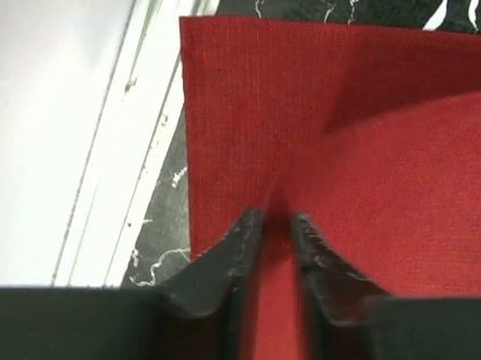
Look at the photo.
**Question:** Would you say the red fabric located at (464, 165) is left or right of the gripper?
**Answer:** right

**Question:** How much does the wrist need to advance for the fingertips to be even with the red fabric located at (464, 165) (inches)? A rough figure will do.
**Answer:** 3 in

